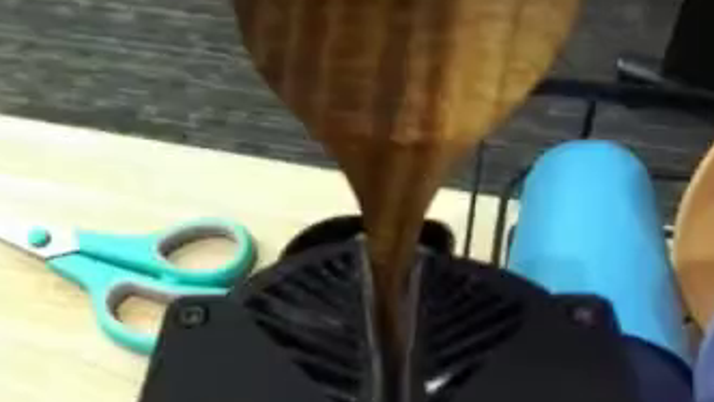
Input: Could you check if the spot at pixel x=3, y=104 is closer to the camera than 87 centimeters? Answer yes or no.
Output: no
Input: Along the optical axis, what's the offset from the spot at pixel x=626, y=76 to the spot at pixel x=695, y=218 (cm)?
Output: -132 centimeters
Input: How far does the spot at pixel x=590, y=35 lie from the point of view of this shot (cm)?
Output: 181 centimeters
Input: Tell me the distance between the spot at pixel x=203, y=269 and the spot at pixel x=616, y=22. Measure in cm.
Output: 166 centimeters
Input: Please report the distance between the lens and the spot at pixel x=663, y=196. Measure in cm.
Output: 148 centimeters
